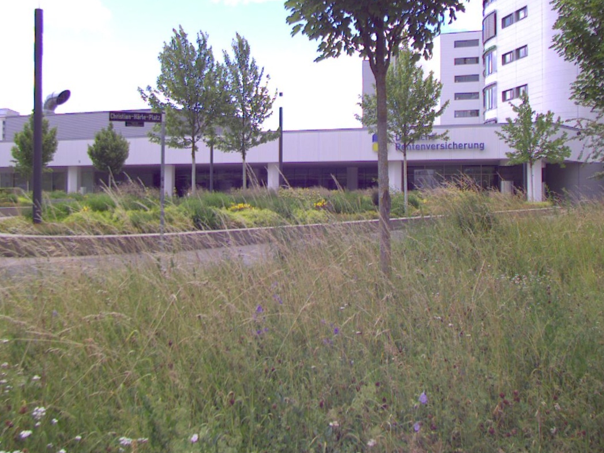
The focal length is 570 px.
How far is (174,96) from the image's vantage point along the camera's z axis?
2064 centimetres

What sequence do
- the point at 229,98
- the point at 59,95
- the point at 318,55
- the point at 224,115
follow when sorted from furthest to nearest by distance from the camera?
the point at 59,95 → the point at 224,115 → the point at 229,98 → the point at 318,55

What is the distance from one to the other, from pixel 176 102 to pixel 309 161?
2657 centimetres

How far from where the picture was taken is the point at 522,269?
7.21 metres

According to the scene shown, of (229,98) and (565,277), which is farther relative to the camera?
(229,98)

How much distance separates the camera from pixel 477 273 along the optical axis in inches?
288

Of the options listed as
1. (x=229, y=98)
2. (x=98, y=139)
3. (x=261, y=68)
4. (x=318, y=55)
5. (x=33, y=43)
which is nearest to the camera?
(x=318, y=55)

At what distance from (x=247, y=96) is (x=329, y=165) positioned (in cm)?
3198

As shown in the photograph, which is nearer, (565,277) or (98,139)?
(565,277)

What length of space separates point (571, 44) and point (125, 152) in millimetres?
34952

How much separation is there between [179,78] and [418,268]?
14.9 meters

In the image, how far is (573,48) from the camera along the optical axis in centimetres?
1195

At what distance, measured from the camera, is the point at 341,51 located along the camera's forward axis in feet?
20.8

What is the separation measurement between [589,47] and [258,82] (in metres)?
13.2

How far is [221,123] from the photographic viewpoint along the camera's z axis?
66.6 feet

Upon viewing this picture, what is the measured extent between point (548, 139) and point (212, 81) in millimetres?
19917

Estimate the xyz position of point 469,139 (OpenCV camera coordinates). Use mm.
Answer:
(12057, -6039, 41422)

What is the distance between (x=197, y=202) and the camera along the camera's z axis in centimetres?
1469

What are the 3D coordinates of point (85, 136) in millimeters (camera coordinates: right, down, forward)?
(-19589, -7771, 50433)

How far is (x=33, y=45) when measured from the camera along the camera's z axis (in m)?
13.0

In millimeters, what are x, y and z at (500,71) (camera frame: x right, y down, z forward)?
(18304, -13842, 52911)

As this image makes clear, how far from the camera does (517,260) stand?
7.34 metres

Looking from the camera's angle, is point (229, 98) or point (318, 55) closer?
point (318, 55)
